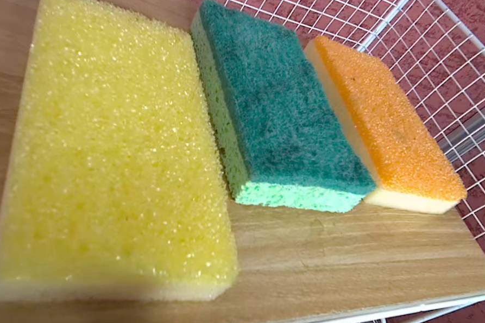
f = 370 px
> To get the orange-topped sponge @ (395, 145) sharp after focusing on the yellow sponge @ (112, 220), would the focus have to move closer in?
no
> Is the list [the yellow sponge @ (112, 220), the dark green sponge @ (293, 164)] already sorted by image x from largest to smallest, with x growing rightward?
no
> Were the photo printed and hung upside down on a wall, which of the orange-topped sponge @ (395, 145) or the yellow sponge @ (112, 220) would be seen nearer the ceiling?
the yellow sponge
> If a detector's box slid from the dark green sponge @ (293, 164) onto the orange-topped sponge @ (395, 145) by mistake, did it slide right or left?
right
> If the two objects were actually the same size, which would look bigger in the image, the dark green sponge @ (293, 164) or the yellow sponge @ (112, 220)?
the yellow sponge
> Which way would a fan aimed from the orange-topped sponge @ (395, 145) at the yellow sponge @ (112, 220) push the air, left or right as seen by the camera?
left
